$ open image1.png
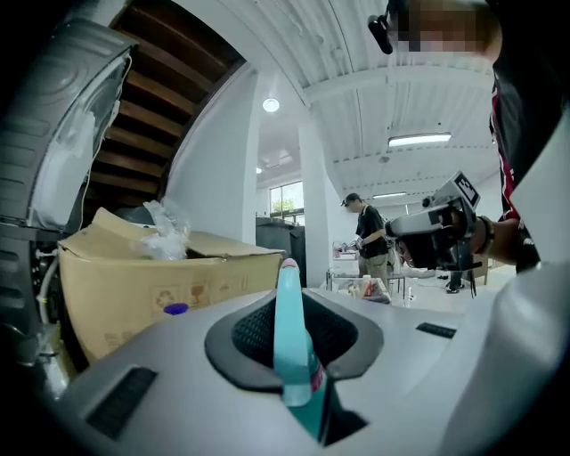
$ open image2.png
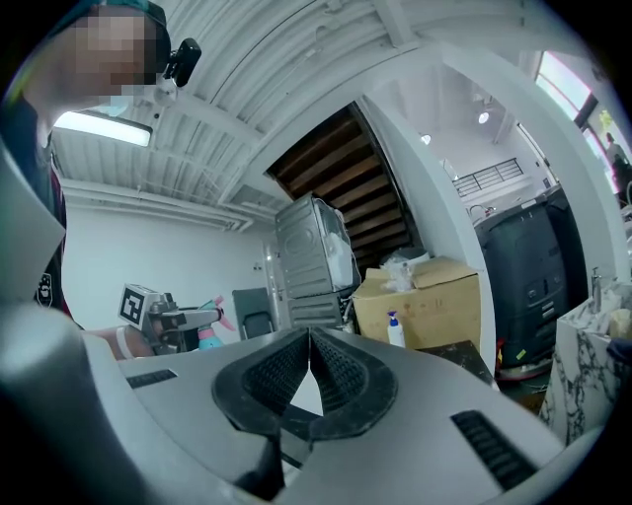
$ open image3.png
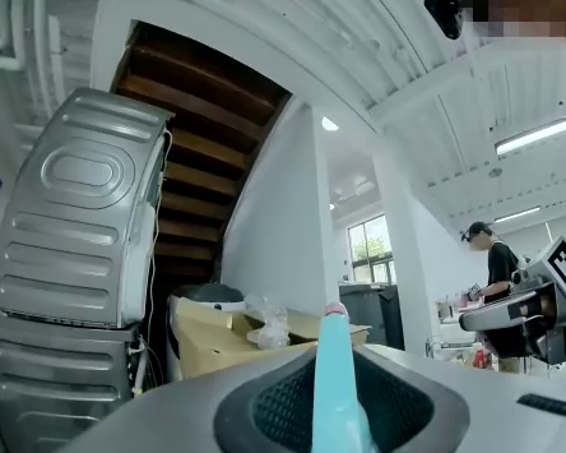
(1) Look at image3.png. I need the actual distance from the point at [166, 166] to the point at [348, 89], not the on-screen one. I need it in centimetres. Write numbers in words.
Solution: One hundred sixty-seven centimetres
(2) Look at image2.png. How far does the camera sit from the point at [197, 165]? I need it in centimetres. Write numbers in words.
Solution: One hundred twenty-seven centimetres
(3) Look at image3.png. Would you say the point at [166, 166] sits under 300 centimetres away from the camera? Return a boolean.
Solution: True
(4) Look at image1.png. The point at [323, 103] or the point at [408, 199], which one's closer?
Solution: The point at [323, 103]
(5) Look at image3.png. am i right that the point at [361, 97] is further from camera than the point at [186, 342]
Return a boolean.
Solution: True
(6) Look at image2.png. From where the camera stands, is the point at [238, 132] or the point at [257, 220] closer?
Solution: The point at [238, 132]
